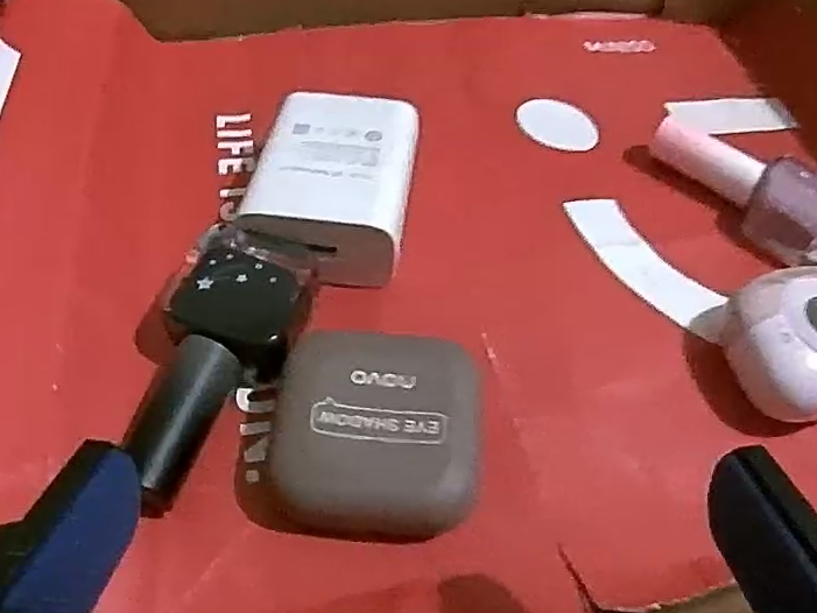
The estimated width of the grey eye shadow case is 0.046 m.
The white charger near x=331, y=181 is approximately 0.044 m in width.
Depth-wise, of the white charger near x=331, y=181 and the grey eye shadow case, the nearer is the grey eye shadow case.
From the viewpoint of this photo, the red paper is 0.182 m away.
